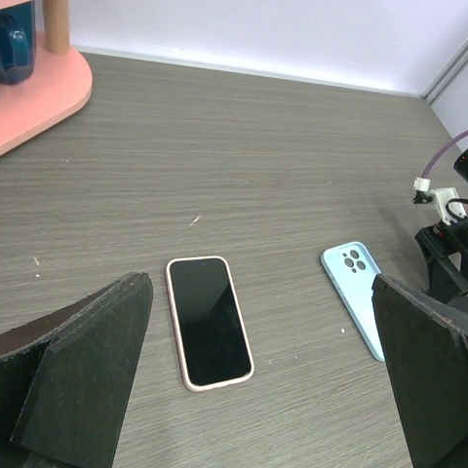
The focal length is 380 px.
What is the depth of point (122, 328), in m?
0.12
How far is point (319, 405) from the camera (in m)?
0.43
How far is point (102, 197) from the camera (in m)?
0.47
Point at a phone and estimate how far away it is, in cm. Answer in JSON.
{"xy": [212, 338], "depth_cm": 41.3}
